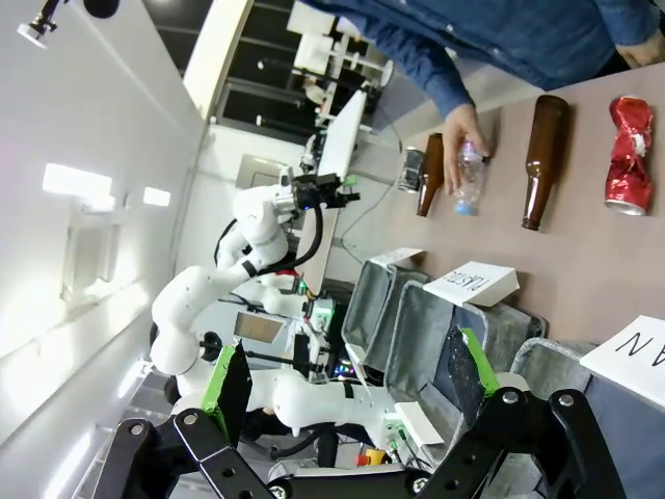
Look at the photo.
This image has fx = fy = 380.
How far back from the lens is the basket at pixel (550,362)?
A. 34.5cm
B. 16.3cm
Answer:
A
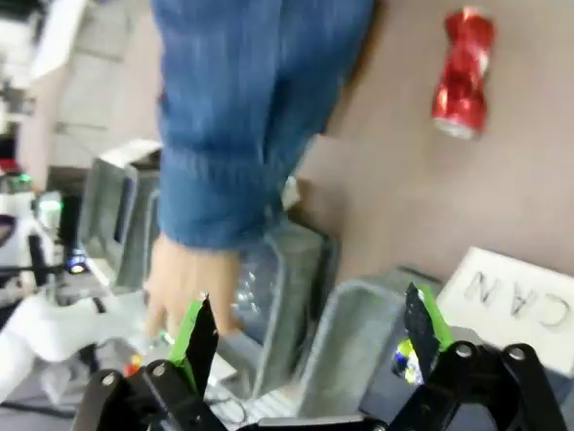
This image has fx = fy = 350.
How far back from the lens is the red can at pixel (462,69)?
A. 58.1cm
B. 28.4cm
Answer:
B
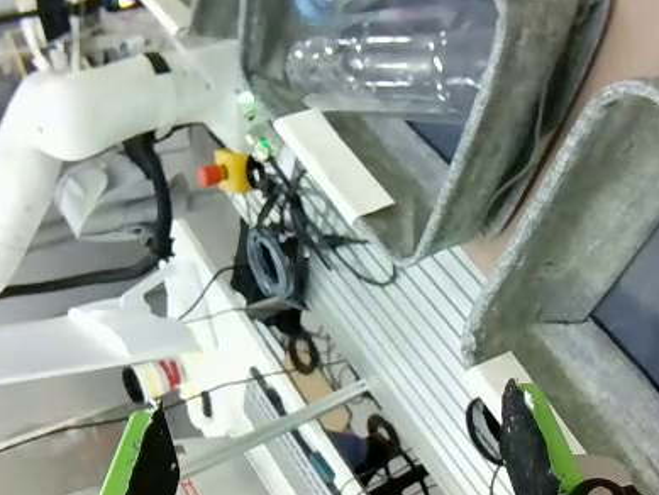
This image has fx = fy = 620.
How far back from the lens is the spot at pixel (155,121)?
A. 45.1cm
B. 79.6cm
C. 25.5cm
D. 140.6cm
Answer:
B
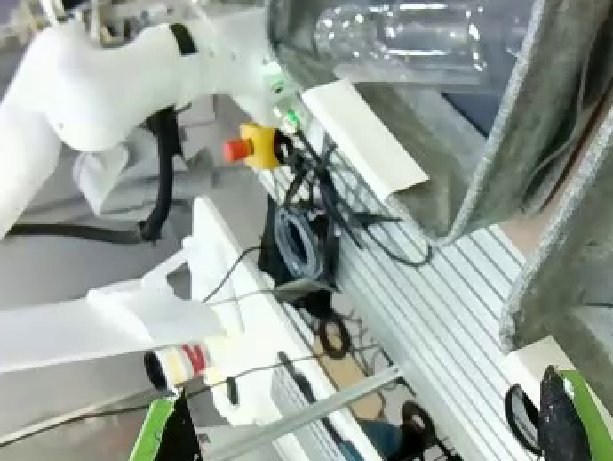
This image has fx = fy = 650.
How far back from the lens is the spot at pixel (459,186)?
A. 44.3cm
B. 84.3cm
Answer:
A
